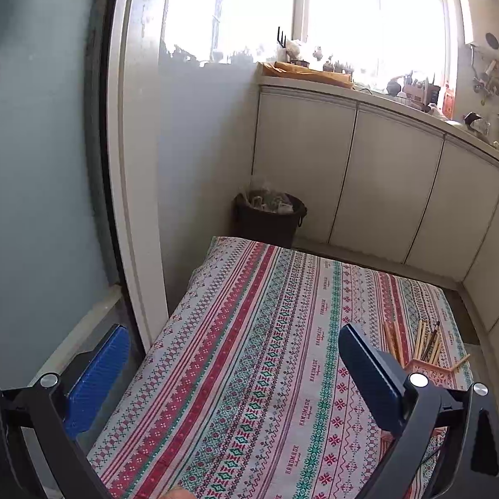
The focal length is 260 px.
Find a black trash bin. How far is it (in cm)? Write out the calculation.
Pixel: (255, 225)
Opposite edges: (234, 209), (301, 224)
Size in the image = √((301 - 234)² + (224 - 209)²) = 69 px
Real size ≈ 25.8 cm
Distance from the camera = focal length · real size / size in the image = 260 · 25.8 / 69 = 97.2 cm
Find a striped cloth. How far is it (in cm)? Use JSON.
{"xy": [243, 407], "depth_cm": 29.5}
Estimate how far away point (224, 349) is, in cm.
36.8
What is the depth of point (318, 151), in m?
0.940
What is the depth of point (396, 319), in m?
0.434
